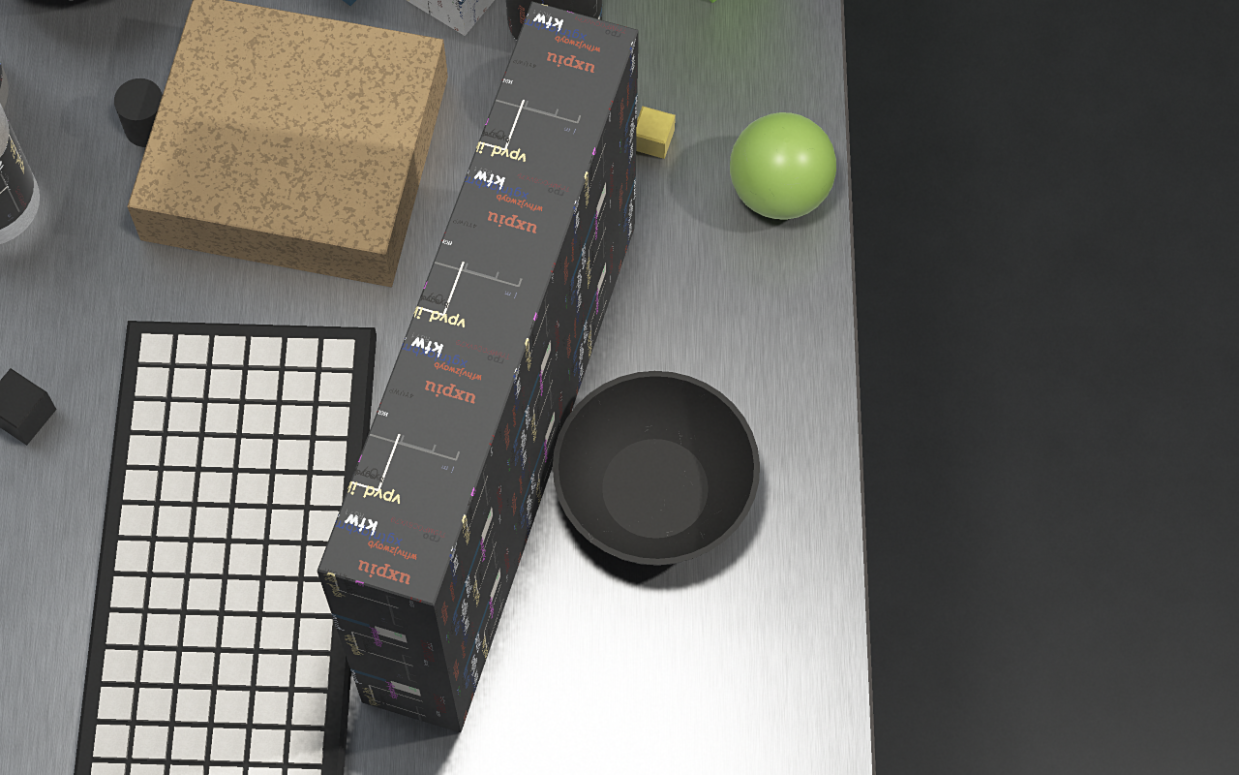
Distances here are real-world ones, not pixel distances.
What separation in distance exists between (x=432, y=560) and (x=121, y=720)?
251mm

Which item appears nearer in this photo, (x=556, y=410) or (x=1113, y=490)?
(x=556, y=410)

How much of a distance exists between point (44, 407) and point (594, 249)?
303 mm

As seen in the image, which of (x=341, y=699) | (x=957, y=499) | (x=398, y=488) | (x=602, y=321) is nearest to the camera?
(x=398, y=488)

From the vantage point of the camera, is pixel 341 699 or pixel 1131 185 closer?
pixel 341 699

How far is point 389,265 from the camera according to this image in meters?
1.287

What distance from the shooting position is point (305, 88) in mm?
1308

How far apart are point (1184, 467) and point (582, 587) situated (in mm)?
954

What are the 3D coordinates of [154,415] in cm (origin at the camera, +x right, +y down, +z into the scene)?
(-23.9, 1.4, 126.0)

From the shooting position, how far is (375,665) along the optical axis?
1.143 m

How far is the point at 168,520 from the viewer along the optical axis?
1.237 meters

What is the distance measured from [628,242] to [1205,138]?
102.0cm

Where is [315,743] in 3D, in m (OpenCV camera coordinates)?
(-0.148, 0.173, 1.193)

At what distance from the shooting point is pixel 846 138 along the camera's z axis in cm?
134.4

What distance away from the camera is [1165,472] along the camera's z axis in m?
2.057

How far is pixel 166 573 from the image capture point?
4.033 feet

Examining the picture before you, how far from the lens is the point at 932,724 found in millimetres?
1971
